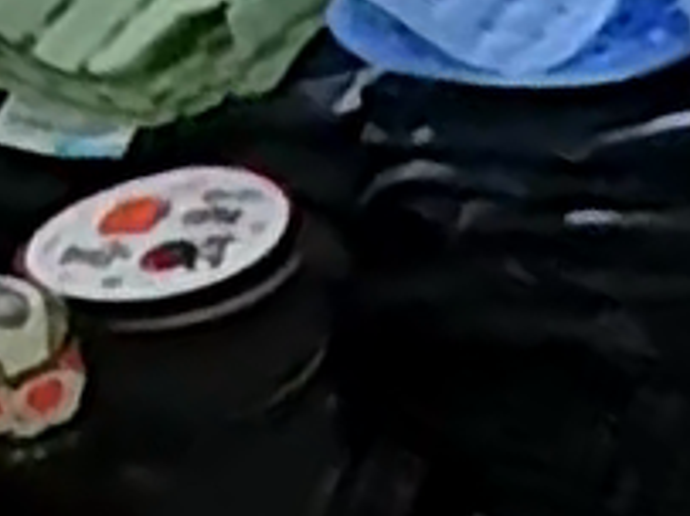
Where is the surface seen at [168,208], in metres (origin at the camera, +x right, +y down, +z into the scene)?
(-0.087, -0.024, 1.063)

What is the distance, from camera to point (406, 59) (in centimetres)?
104.6

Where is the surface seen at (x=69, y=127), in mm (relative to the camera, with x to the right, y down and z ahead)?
(-150, -71, 1174)

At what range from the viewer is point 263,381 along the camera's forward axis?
1054 millimetres

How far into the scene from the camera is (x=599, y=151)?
101.0 cm

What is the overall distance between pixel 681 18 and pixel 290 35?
0.229m

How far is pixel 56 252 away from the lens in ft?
3.497

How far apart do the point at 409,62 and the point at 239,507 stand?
9.13 inches

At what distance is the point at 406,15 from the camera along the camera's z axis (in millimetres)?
1056

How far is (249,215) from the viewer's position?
3.431 feet

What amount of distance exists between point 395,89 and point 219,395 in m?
0.171

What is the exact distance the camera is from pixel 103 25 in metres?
1.190

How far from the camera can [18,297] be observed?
94.6 centimetres

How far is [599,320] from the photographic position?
3.311ft

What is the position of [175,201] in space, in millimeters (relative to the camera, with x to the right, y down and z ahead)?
(-84, -28, 1064)
